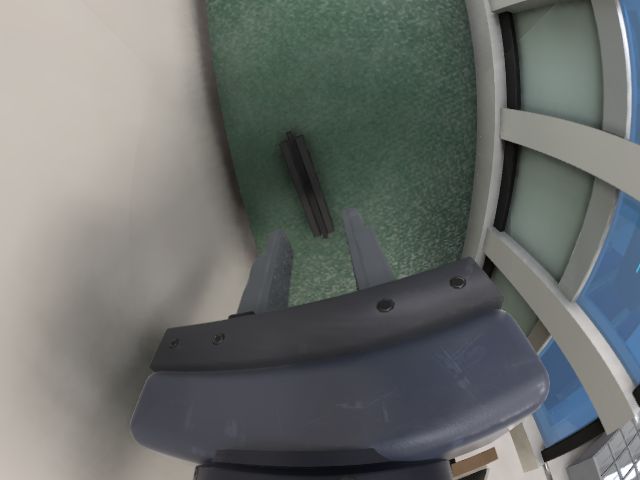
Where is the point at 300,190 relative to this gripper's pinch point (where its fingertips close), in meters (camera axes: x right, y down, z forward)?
(-0.014, -0.037, 0.046)

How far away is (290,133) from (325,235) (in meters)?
0.10

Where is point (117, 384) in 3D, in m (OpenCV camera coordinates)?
(-0.082, 0.058, 0.062)

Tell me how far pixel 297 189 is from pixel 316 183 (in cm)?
1.7

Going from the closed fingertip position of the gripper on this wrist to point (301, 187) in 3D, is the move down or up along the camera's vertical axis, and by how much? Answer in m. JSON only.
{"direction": "up", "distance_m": 0.039}

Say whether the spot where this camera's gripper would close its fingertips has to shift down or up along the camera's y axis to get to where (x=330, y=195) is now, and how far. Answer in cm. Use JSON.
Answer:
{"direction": "up", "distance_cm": 3.6}

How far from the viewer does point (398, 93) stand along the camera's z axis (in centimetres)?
17.3

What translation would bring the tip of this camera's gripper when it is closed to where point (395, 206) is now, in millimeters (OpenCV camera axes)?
(76, -28, 71)

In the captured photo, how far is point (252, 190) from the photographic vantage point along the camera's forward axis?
0.21 m

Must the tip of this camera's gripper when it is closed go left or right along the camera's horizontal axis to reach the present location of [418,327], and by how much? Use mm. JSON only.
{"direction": "right", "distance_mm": 25}

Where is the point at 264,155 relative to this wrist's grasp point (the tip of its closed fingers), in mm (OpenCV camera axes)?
(-46, -68, 43)

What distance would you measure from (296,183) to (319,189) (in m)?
0.02

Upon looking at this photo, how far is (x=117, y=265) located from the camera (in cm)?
7.9

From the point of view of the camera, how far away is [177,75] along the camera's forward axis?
12.5 centimetres

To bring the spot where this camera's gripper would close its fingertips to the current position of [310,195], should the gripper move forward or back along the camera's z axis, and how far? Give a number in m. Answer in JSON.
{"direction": "forward", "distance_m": 0.053}

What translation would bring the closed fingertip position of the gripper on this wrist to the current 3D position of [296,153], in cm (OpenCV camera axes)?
(-1.7, -6.6, 3.4)

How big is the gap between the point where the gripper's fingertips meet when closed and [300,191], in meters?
0.06

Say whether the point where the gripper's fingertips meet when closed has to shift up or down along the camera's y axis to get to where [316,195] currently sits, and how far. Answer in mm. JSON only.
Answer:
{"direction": "up", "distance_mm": 33}

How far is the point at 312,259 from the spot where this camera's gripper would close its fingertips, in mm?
103

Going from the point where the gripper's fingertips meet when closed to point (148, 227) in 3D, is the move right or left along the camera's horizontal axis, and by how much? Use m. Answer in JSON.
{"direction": "left", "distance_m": 0.086}
